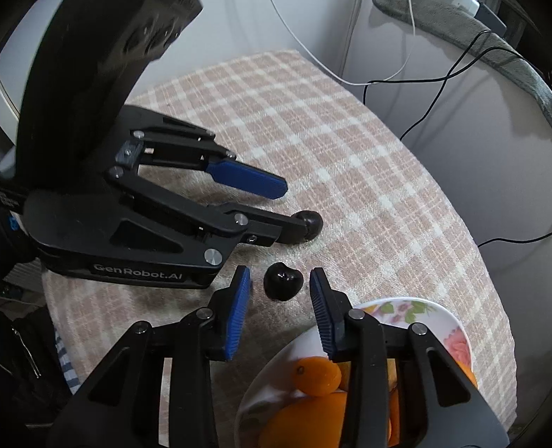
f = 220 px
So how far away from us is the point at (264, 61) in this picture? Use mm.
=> 264 millimeters
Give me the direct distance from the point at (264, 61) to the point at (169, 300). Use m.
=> 0.336 meters
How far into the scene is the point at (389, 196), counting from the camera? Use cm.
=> 17.8 centimeters
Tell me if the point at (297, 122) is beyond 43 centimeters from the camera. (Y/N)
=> N
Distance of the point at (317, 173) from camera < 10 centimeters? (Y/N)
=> N
